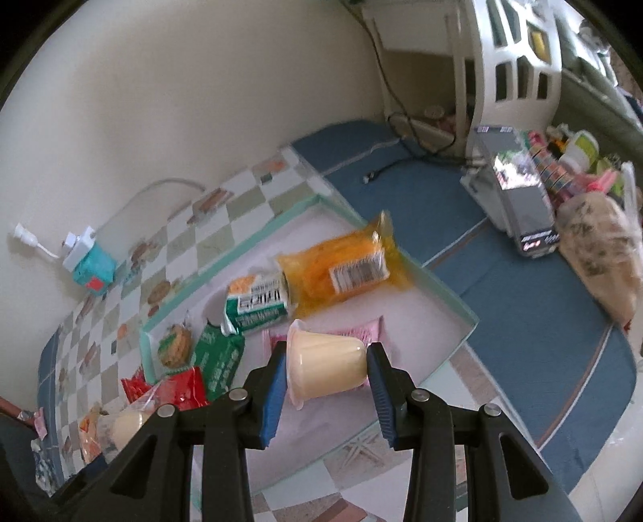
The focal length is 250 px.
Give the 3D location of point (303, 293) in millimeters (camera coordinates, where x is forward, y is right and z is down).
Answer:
(219, -20, 9)

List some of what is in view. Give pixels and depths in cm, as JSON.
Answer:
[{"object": "orange packet", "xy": [342, 269], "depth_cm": 20.7}, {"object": "pink wrapper", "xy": [362, 331], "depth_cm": 19.1}, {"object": "green-and-white packet", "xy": [257, 305], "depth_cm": 21.9}, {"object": "small cream pudding cup", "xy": [326, 363], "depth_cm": 11.3}]

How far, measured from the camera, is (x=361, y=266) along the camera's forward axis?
20.5 cm

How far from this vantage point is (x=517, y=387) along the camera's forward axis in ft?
0.504

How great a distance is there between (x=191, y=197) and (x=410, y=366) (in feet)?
1.636

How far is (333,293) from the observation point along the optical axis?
211mm

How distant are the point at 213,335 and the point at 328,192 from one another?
0.239 meters

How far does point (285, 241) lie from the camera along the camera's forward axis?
0.298 metres

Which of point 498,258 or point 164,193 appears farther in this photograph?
point 164,193

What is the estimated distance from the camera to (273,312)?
8.57 inches

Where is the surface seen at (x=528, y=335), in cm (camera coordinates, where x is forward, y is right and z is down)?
(17.3, 19.2, 4.9)

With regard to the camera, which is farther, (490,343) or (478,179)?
(478,179)

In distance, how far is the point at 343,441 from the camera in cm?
17.1

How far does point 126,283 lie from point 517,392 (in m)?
0.601

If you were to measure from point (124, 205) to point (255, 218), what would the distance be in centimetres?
31.7

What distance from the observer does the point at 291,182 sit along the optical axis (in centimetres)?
36.9

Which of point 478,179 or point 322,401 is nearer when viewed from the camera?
point 322,401

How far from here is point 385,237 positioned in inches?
8.38
